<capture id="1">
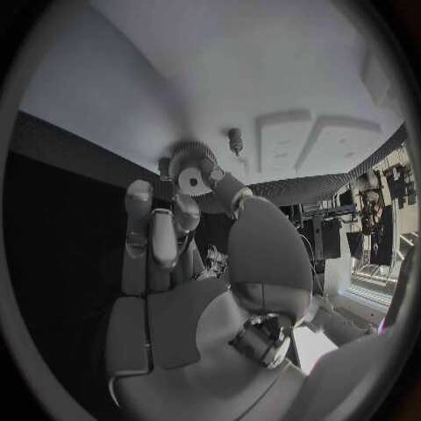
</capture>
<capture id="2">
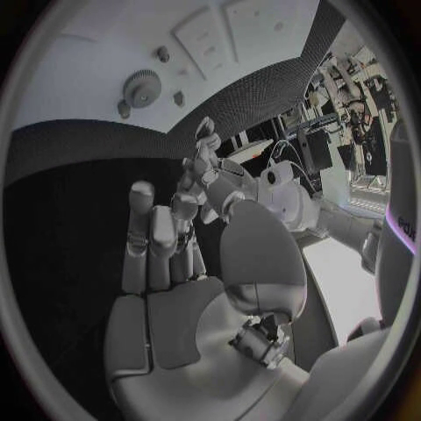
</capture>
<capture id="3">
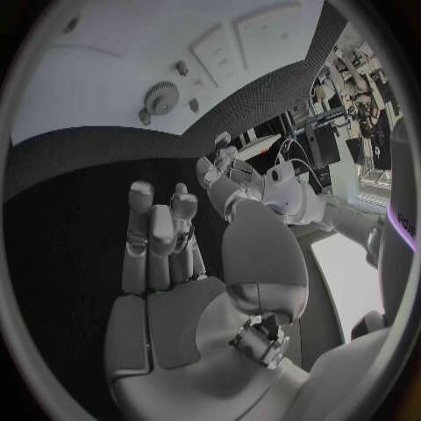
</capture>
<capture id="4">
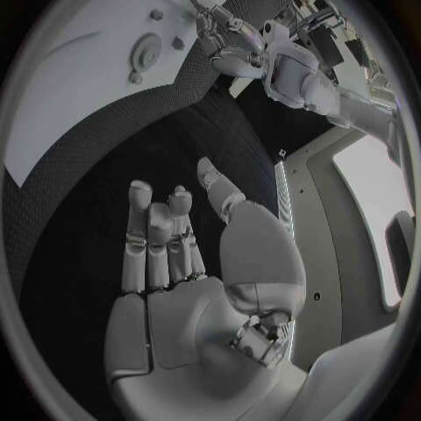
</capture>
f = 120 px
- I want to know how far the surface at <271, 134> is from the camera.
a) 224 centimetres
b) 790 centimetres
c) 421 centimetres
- a) 224 centimetres
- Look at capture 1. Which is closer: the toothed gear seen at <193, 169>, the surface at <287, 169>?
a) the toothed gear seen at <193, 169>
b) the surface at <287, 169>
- a) the toothed gear seen at <193, 169>
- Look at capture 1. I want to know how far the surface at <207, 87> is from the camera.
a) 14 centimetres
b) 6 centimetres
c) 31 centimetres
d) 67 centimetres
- b) 6 centimetres
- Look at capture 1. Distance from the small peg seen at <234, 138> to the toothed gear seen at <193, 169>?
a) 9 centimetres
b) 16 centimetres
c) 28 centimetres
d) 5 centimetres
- d) 5 centimetres
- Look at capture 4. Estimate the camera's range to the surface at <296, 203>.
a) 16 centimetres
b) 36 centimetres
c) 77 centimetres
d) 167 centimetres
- d) 167 centimetres
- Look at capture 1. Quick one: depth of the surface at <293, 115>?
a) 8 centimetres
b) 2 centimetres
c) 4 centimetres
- a) 8 centimetres
